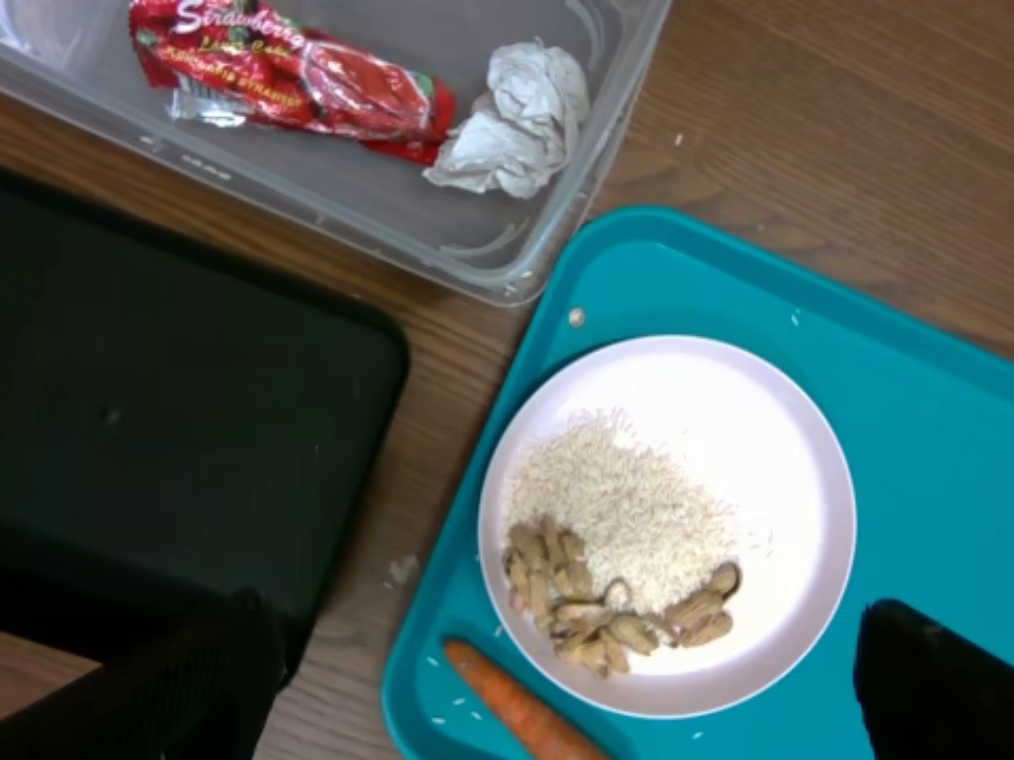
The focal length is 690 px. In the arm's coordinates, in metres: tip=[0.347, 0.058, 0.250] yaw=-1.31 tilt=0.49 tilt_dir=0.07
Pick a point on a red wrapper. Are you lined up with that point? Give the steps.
Red wrapper: pixel (252, 66)
Going straight down, the gripper lands at: (517, 464)
Error right in the image: about -0.121 m
Error up in the image: about 0.177 m
Image right, in the arm's axes = (cos(yaw), sin(yaw)) = (cos(-1.31), sin(-1.31)) = (0.258, -0.966)
Image up, in the arm's axes = (-sin(yaw), cos(yaw)) = (0.966, 0.258)
Move = error right * image right + error up * image up = -0.121 * (0.258, -0.966) + 0.177 * (0.966, 0.258) = (0.140, 0.163) m
New position = tip + move = (0.347, 0.058) + (0.140, 0.163) = (0.487, 0.221) m
Distance to move = sqrt(0.140^2 + 0.163^2) = 0.215 m
Lined up (within 0.02 m)? 0.215 >= 0.02, so no
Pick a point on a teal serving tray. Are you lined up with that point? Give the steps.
Teal serving tray: pixel (962, 432)
Going straight down, the gripper lands at: (517, 464)
Error right in the image: about 0.237 m
Error up in the image: about 0.016 m
Image right, in the arm's axes = (cos(yaw), sin(yaw)) = (cos(-1.31), sin(-1.31)) = (0.258, -0.966)
Image up, in the arm's axes = (-sin(yaw), cos(yaw)) = (0.966, 0.258)
Move = error right * image right + error up * image up = 0.237 * (0.258, -0.966) + 0.016 * (0.966, 0.258) = (0.077, -0.225) m
New position = tip + move = (0.347, 0.058) + (0.077, -0.225) = (0.424, -0.167) m
Distance to move = sqrt(0.077^2 + (-0.225)^2) = 0.238 m
Lined up (within 0.02 m)? 0.238 >= 0.02, so no
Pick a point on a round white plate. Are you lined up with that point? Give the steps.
Round white plate: pixel (712, 405)
Going straight down, the gripper lands at: (517, 464)
Error right in the image: about 0.098 m
Error up in the image: about 0.030 m
Image right, in the arm's axes = (cos(yaw), sin(yaw)) = (cos(-1.31), sin(-1.31)) = (0.258, -0.966)
Image up, in the arm's axes = (-sin(yaw), cos(yaw)) = (0.966, 0.258)
Move = error right * image right + error up * image up = 0.098 * (0.258, -0.966) + 0.030 * (0.966, 0.258) = (0.054, -0.087) m
New position = tip + move = (0.347, 0.058) + (0.054, -0.087) = (0.401, -0.029) m
Distance to move = sqrt(0.054^2 + (-0.087)^2) = 0.102 m
Lined up (within 0.02 m)? 0.102 >= 0.02, so no
